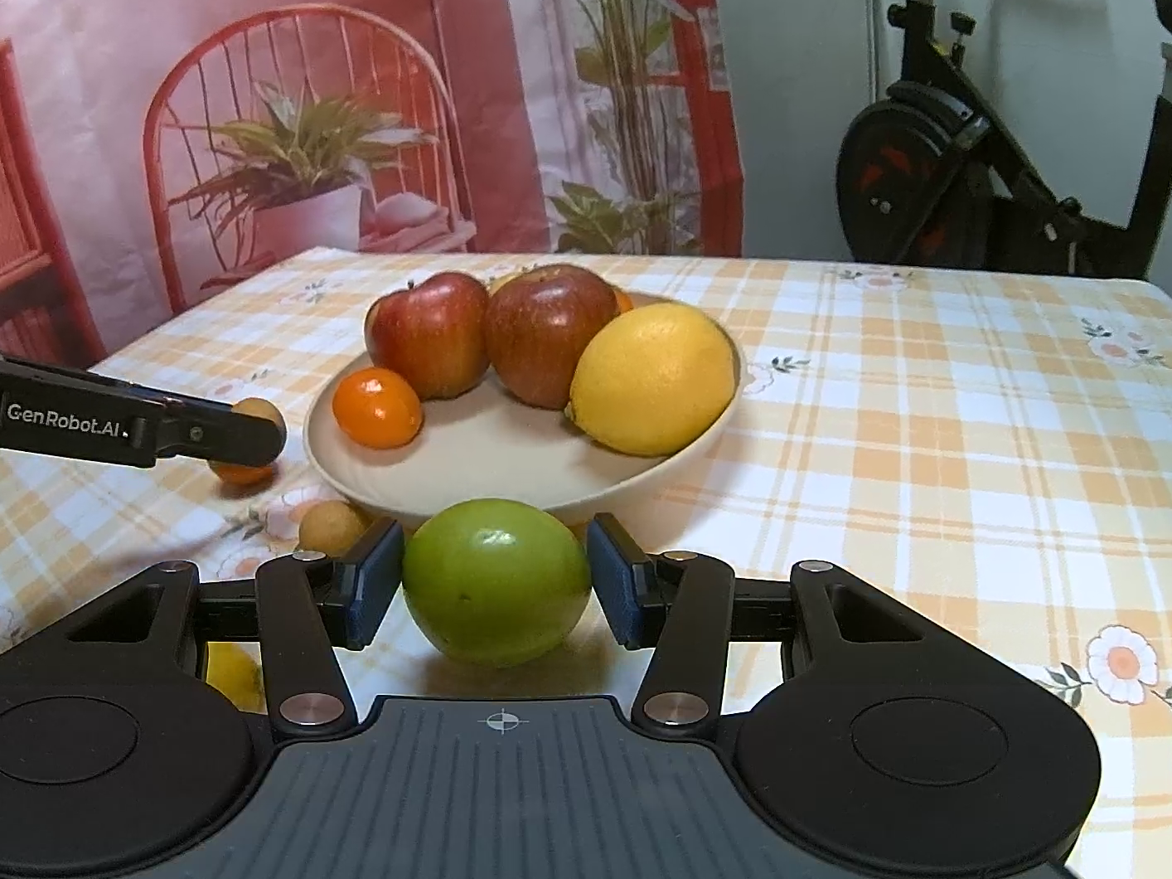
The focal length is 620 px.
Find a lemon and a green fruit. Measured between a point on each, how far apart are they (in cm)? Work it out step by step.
Lemon: pixel (655, 376), depth ≈ 21.1 cm
Green fruit: pixel (493, 571), depth ≈ 12.2 cm
Offset in the image plane ≈ 6.9 cm
Depth offset = 21.1 − 12.2 = 8.9 cm
Distance = √(offset in the image plane² + depth offset²) = √(6.9² + 8.9²) = 11.3 cm
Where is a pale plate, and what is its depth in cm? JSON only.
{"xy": [480, 444], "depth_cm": 27.2}
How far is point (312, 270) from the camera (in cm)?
62.9
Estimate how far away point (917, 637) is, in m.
0.062
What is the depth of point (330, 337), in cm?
44.2
